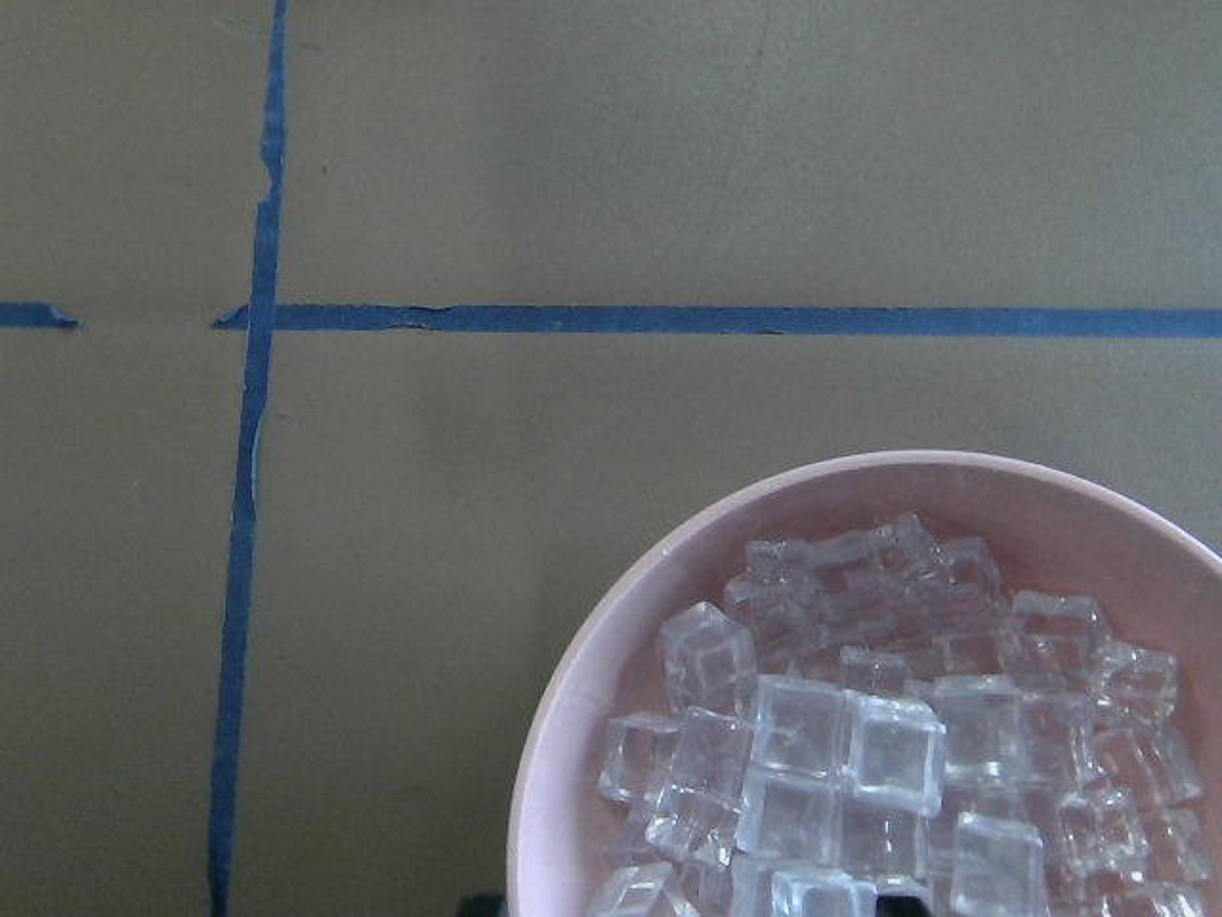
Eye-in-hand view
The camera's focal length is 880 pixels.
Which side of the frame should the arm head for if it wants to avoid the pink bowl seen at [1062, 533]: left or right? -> Left
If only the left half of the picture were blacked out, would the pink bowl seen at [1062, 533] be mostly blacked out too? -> No
